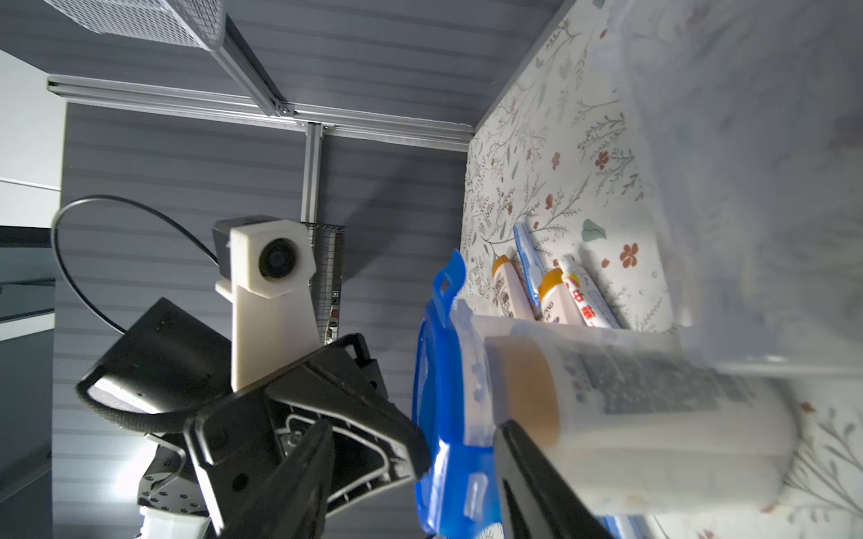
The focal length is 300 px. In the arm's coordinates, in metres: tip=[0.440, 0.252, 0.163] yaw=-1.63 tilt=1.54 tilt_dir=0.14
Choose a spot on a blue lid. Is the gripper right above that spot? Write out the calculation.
Blue lid: at (456, 491)
Spot straight below the gripper: (462, 440)
Gap right in the picture ≈ -0.011 m
Gap up in the picture ≈ -0.010 m
Picture right, in the arm's axes = (cos(yaw), sin(yaw)) = (cos(-1.63), sin(-1.63)) = (-0.059, -0.998)
Picture up, in the arm's axes = (-sin(yaw), cos(yaw)) = (0.998, -0.059)
Move = gap right × picture right + gap up × picture up = -0.011 × (-0.059, -0.998) + (-0.010) × (0.998, -0.059) = (-0.009, 0.012) m
Target = tip + move = (0.440, 0.252) + (-0.009, 0.012) = (0.431, 0.264) m
Length of the move = √((-0.009)² + 0.012²) = 0.015 m
Lined up (within 0.02 m)? 0.015 < 0.02, so yes
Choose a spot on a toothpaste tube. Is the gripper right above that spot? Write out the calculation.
Toothpaste tube: at (594, 309)
Spot straight below the gripper: (462, 440)
Gap right in the picture ≈ -0.043 m, ignoring height (the point only appears right of the landing spot because of the viewpoint)
Gap up in the picture ≈ 0.114 m
Picture right, in the arm's axes = (cos(yaw), sin(yaw)) = (cos(-1.63), sin(-1.63)) = (-0.059, -0.998)
Picture up, in the arm's axes = (-sin(yaw), cos(yaw)) = (0.998, -0.059)
Move = gap right × picture right + gap up × picture up = -0.043 × (-0.059, -0.998) + 0.114 × (0.998, -0.059) = (0.116, 0.036) m
Target = tip + move = (0.440, 0.252) + (0.116, 0.036) = (0.556, 0.288) m
Length of the move = √(0.116² + 0.036²) = 0.121 m
Lined up (within 0.02 m)? 0.121 ≥ 0.02, so no
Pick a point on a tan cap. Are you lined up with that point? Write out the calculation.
Tan cap: at (553, 279)
Spot straight below the gripper: (462, 440)
Gap right in the picture ≈ -0.057 m, ignoring height (the point only appears right of the landing spot because of the viewpoint)
Gap up in the picture ≈ 0.160 m
Picture right, in the arm's axes = (cos(yaw), sin(yaw)) = (cos(-1.63), sin(-1.63)) = (-0.059, -0.998)
Picture up, in the arm's axes = (-sin(yaw), cos(yaw)) = (0.998, -0.059)
Move = gap right × picture right + gap up × picture up = -0.057 × (-0.059, -0.998) + 0.160 × (0.998, -0.059) = (0.163, 0.047) m
Target = tip + move = (0.440, 0.252) + (0.163, 0.047) = (0.603, 0.299) m
Length of the move = √(0.163² + 0.047²) = 0.170 m
Lined up (within 0.02 m)? 0.170 ≥ 0.02, so no
